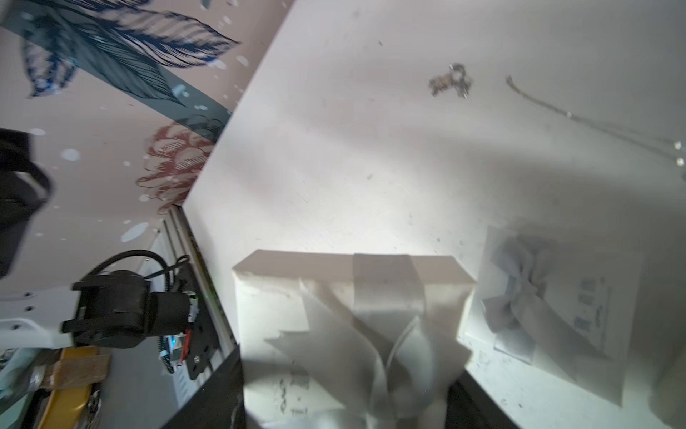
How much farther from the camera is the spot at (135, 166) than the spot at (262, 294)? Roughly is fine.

48 centimetres

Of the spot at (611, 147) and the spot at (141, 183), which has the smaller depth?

the spot at (611, 147)

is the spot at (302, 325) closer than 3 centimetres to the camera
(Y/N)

N

